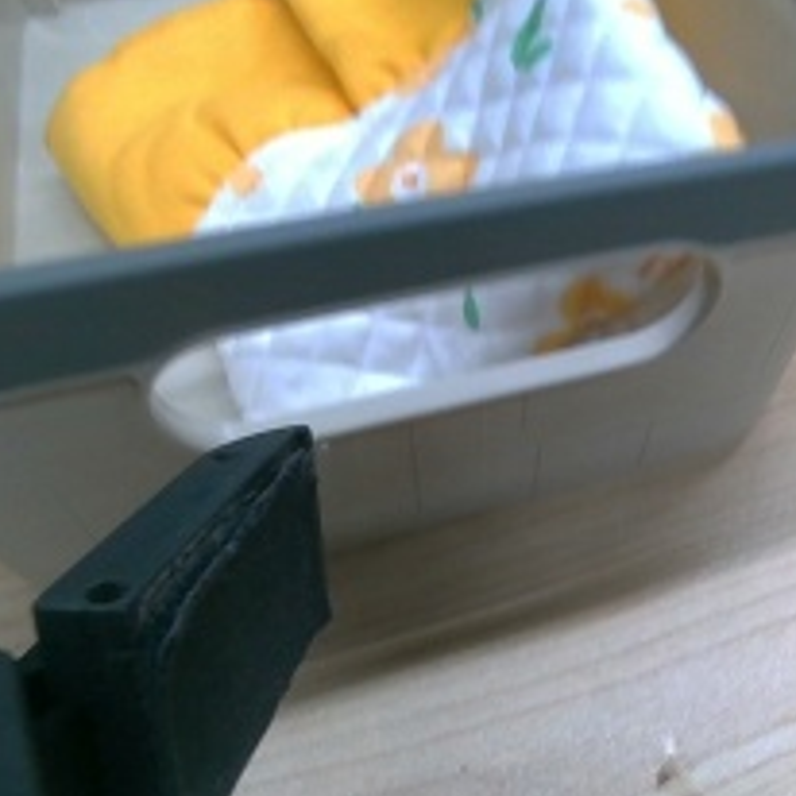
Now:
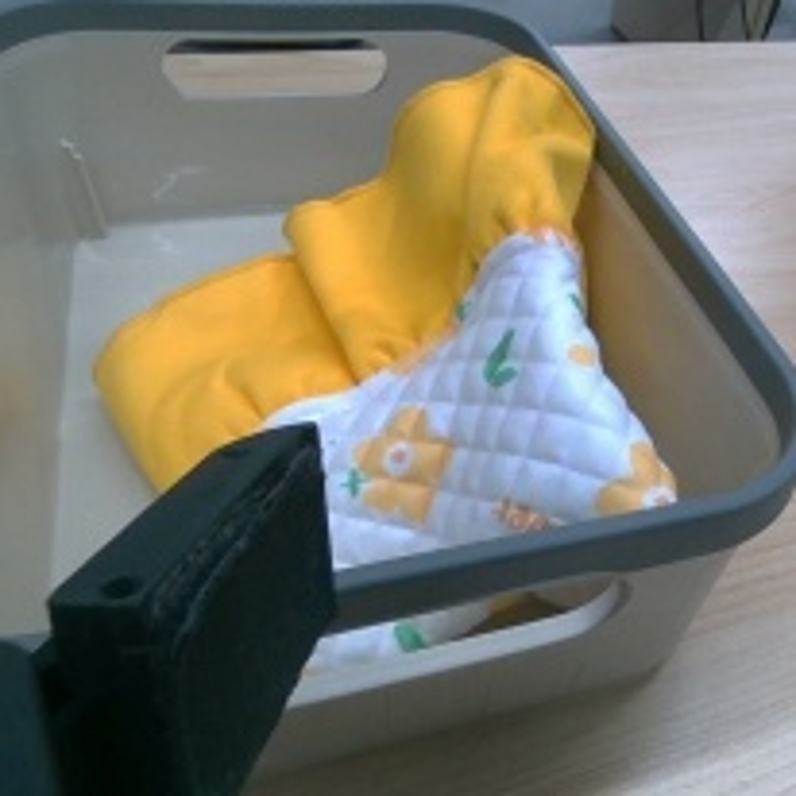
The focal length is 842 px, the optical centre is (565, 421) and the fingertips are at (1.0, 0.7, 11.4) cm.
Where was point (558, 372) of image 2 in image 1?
[608, 29]
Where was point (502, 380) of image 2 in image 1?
[536, 58]
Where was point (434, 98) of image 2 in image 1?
out of view
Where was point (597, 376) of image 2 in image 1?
[658, 33]
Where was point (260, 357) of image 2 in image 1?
[237, 93]
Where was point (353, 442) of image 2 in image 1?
[354, 172]
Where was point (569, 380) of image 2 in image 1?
[624, 36]
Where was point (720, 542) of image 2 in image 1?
out of view
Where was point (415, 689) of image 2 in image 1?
[449, 435]
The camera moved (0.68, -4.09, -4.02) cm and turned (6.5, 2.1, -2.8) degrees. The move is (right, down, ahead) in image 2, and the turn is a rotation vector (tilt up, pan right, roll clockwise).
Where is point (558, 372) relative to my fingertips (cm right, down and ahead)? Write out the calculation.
Same point in image 1: (608, 29)
Lens distortion: small
With the camera's turn undone = (608, 29) rotated by (-6.5, -2.1, 2.8) degrees = (592, 142)
Disparity in y = 142 − 372 = -230 px
Pixels from centre = 142 − 421 = -279 px
Depth = (focal length × move down − pixels from centre × move ahead) ÷ disparity = (842 × (-4.09) − (-279) × (-4.02)) ÷ (-230) = (-3443.78 − 1121.58) ÷ (-230) = -4565.36 ÷ (-230) = 19.8 cm
Right of the camera = (x − centre x) × depth ÷ focal length = (558 − 565) × 19.8 ÷ 842 = -0.2 cm
Down from the camera = (y − centre y) × depth ÷ focal length = (372 − 421) × 19.8 ÷ 842 = -1.2 cm
Offset = (right, down, depth) − fingertips = (-0.2, -1.2, 19.8) − (1.0, 0.7, 11.4) = (-1.2, -1.9, 8.4) cm
Would the fingertips close on that exact spot? no
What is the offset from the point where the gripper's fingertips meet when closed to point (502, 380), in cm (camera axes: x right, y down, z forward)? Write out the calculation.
Same point in image 1: (536, 58)
Lens distortion: small
With the camera's turn undone = (536, 58) rotated by (-6.5, -2.1, 2.8) degrees = (522, 164)
Disparity in y = 164 − 380 = -216 px
Pixels from centre = 164 − 421 = -257 px
Depth = (focal length × move down − pixels from centre × move ahead) ÷ disparity = (842 × (-4.09) − (-257) × (-4.02)) ÷ (-216) = (-3443.78 − 1033.14) ÷ (-216) = -4476.92 ÷ (-216) = 20.7 cm
Right of the camera = (x − centre x) × depth ÷ focal length = (502 − 565) × 20.7 ÷ 842 = -1.5 cm
Down from the camera = (y − centre y) × depth ÷ focal length = (380 − 421) × 20.7 ÷ 842 = -1.0 cm
Offset = (right, down, depth) − fingertips = (-1.5, -1.0, 20.7) − (1.0, 0.7, 11.4) = (-2.5, -1.7, 9.3) cm
Would the fingertips close on that exact spot? no
